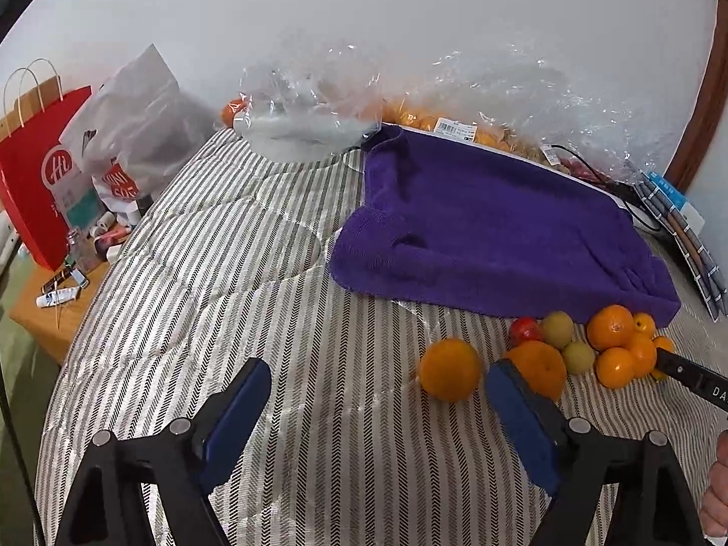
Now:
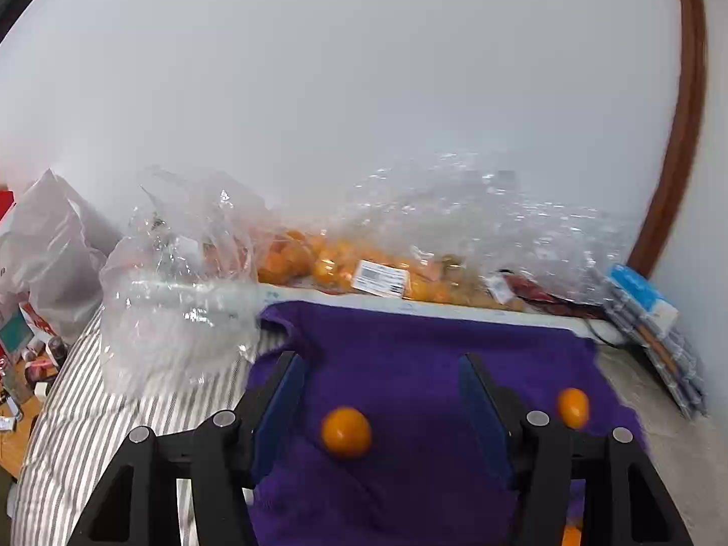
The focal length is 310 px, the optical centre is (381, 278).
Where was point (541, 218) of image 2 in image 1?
[585, 108]
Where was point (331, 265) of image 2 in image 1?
[413, 119]
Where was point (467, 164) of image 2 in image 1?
[524, 60]
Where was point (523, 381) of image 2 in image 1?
[572, 218]
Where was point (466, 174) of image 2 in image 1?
[522, 67]
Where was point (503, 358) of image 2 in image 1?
[555, 200]
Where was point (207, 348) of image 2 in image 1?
[317, 161]
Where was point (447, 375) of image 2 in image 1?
[513, 198]
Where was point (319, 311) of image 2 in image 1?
[414, 135]
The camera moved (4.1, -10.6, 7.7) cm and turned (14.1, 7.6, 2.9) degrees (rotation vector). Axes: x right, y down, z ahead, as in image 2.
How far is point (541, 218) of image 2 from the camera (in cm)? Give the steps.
Match in image 1: (585, 108)
Lens distortion: too large to triangulate
Estimated depth ≈ 41.1 cm
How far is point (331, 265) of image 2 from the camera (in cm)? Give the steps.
Match in image 1: (413, 119)
Lens distortion: too large to triangulate
Estimated depth ≈ 35.6 cm
